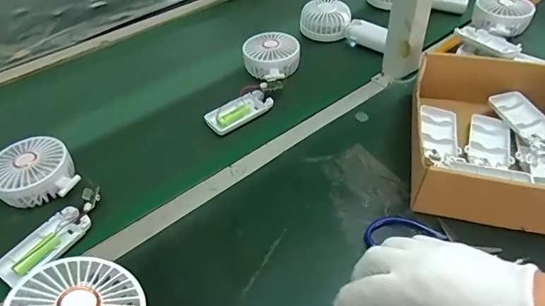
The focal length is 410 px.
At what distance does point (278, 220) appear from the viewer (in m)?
0.441

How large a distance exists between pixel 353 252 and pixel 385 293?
9.1 cm

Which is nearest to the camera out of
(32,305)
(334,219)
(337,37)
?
(32,305)

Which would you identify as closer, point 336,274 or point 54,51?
point 336,274

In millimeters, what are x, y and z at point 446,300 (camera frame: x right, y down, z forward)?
(121, 102, 284)

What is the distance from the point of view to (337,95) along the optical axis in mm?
621

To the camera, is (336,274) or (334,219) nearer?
(336,274)

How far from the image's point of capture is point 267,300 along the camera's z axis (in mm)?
383

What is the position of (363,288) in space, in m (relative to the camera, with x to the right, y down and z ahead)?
(0.073, 0.109, 0.330)

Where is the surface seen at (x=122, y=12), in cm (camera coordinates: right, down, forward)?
(-30.0, -28.2, 81.9)

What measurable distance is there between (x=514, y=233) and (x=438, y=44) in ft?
1.144

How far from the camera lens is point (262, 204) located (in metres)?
0.455

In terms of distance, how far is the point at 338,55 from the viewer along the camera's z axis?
0.668 metres

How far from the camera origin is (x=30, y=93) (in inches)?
25.47

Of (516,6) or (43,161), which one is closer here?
(43,161)

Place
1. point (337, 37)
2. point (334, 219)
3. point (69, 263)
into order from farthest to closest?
1. point (337, 37)
2. point (334, 219)
3. point (69, 263)

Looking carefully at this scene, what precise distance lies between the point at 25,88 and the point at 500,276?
0.687 m

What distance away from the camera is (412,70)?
1.906ft

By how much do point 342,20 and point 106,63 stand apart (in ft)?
1.332

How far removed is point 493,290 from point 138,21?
2.339ft

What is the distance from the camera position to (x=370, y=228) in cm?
41.8

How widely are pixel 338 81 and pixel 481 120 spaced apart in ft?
0.685

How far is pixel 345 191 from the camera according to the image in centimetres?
46.1
